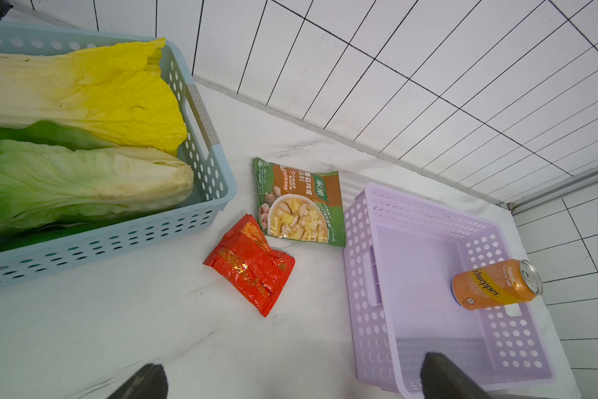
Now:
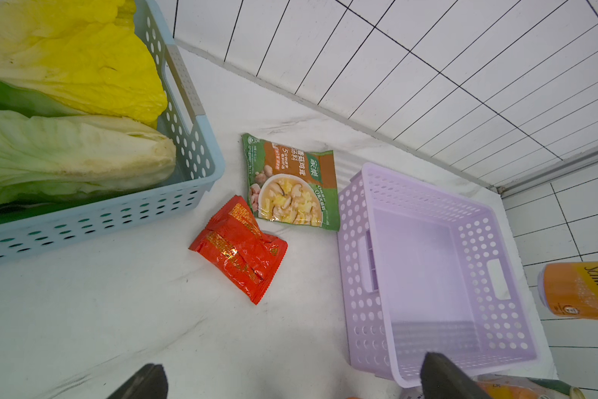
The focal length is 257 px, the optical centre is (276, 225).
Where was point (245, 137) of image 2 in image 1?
[255, 160]
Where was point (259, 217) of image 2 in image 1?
[268, 234]
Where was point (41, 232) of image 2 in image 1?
[78, 248]
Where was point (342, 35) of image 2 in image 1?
[344, 67]
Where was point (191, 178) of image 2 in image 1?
[206, 199]
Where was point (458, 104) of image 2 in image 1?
[460, 125]
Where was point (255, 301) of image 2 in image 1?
[264, 314]
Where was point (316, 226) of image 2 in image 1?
[322, 242]
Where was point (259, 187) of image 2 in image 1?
[268, 206]
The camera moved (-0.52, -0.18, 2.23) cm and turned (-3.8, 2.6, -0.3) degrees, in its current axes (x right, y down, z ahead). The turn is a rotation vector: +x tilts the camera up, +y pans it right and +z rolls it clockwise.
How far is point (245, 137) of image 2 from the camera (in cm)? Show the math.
In image 1: (255, 160)
Lens distortion: small
With the camera's turn undone = (255, 160) rotated by (3.8, -2.6, 0.3) degrees = (243, 141)
Parallax in y = 141 - 137 = 4 px, too small to triangulate
Depth: about 36.2 cm
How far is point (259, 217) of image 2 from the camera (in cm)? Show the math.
In image 1: (268, 234)
Lens distortion: small
With the camera's turn undone = (268, 234) rotated by (3.8, -2.6, 0.3) degrees = (256, 217)
Parallax in x = 256 - 259 = -3 px, too small to triangulate
Depth: about 32.9 cm
